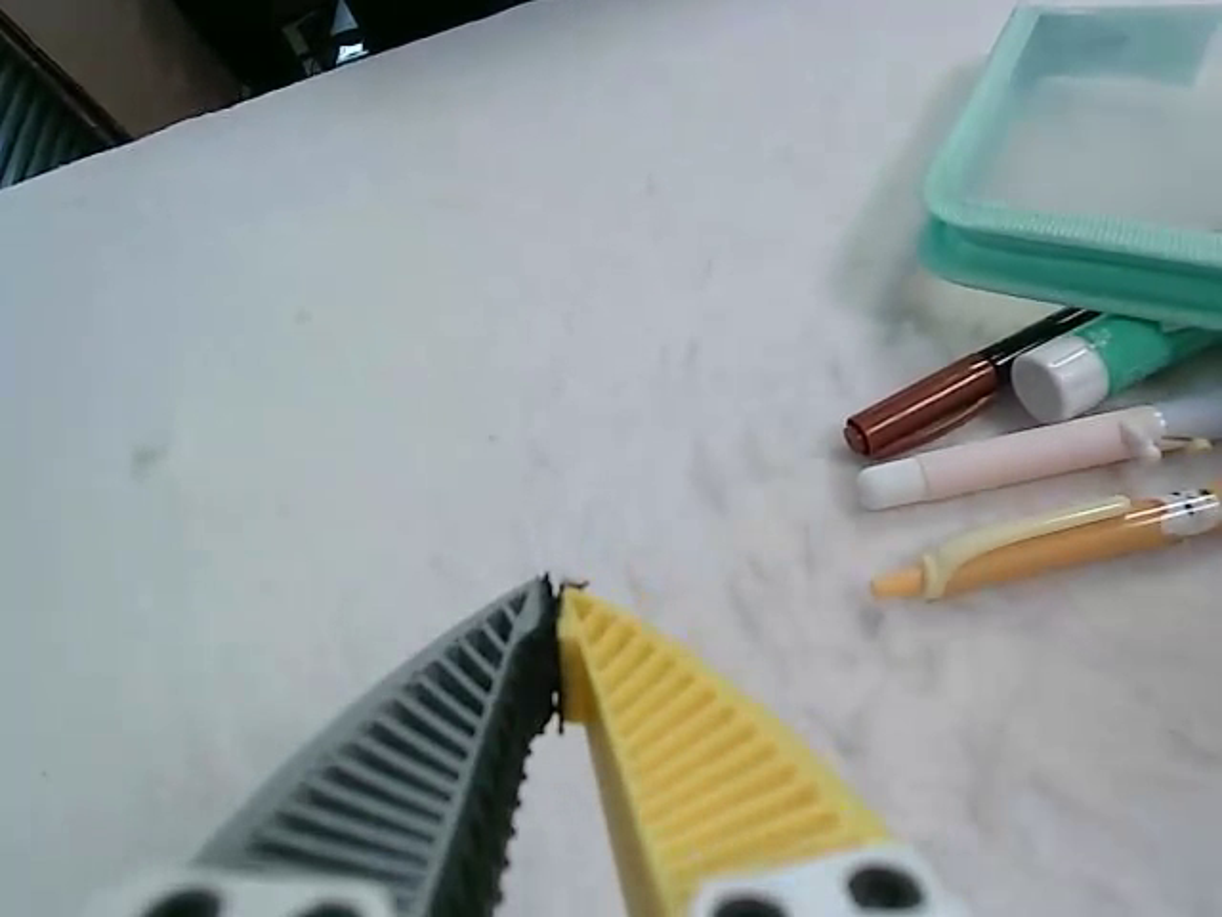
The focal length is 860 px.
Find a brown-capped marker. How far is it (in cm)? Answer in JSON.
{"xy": [946, 396], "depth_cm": 21.8}
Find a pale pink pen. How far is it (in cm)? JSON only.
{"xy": [1012, 461], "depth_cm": 20.5}
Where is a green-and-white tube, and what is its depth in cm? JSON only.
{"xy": [1108, 365], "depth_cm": 20.6}
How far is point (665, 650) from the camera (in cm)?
12.0
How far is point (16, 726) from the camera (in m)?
0.24
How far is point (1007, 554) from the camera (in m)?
0.19
